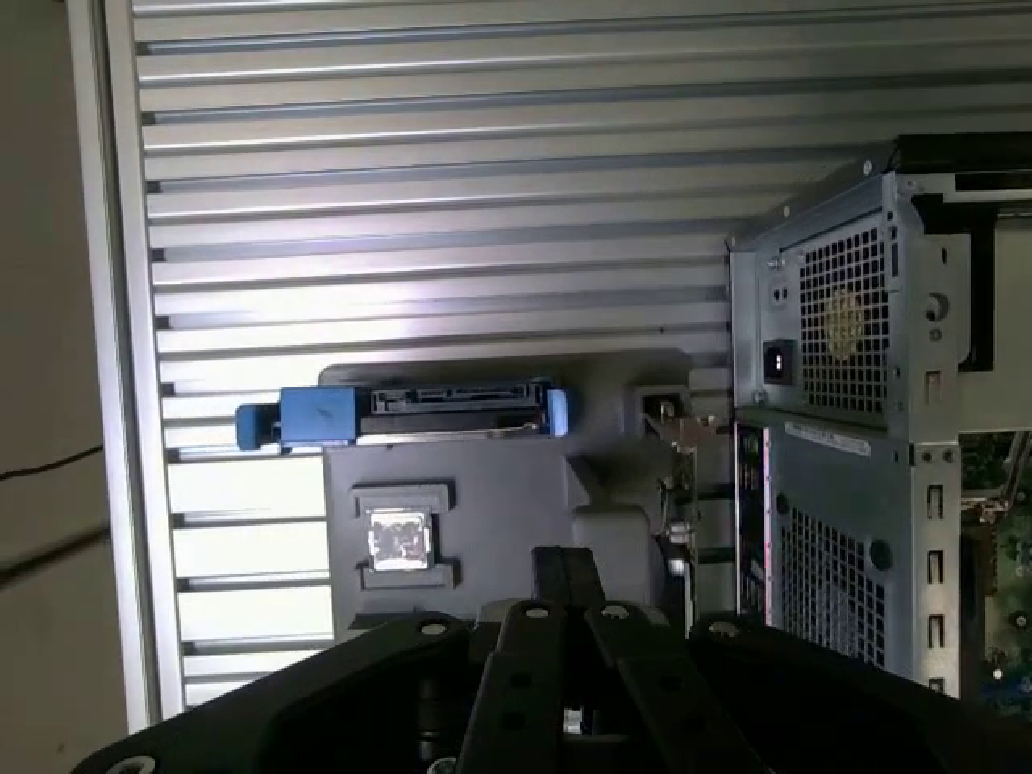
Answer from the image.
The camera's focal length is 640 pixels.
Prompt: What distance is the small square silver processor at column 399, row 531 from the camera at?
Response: 363 millimeters

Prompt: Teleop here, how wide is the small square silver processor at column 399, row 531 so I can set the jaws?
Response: 36 millimeters

